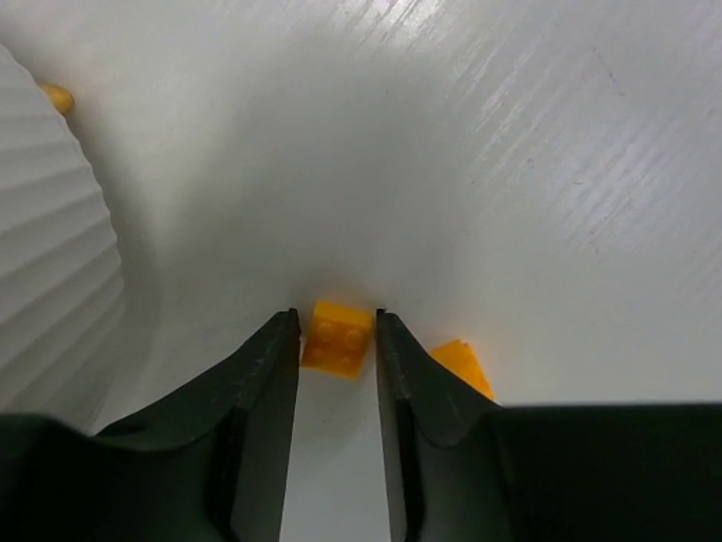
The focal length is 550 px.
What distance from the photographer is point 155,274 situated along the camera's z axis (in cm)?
14.6

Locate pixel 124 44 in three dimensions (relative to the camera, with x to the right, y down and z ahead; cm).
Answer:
(-5.6, -5.4, 12.8)

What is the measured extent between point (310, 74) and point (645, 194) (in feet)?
0.299

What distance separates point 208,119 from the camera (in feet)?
0.438

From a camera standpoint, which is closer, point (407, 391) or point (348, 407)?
point (407, 391)

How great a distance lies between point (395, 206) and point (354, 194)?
1.1 centimetres

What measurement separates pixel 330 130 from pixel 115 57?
0.054 meters

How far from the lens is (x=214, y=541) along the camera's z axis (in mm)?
68

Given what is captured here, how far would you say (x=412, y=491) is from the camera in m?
0.050

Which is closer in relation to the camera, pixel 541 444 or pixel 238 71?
pixel 541 444

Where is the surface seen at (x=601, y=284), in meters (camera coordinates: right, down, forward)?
(0.065, 0.004, 0.149)

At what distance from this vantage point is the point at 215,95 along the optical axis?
0.132m

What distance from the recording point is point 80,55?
5.05 inches

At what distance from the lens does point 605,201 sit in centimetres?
14.1

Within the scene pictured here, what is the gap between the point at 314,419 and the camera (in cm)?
16.1

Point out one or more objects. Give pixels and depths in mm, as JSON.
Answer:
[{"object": "small orange lego", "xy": [337, 337], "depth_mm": 146}]

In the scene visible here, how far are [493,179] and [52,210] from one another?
0.326 feet

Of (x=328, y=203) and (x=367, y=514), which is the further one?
(x=367, y=514)
